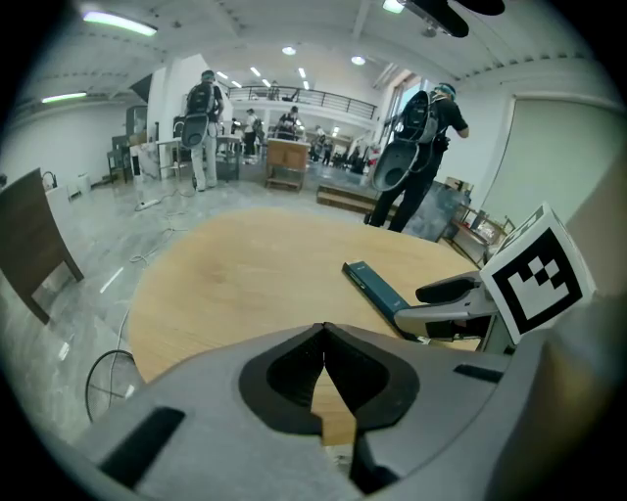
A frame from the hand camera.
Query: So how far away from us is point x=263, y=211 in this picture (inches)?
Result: Depth: 15.8 in.
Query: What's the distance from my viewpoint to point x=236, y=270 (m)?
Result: About 0.214 m from the camera.
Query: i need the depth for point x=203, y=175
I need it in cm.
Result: 164.2 cm.
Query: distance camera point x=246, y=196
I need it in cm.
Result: That's 175.3 cm.
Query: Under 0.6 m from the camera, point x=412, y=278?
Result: Yes.
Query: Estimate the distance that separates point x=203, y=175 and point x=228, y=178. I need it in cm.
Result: Approximately 66.3 cm.
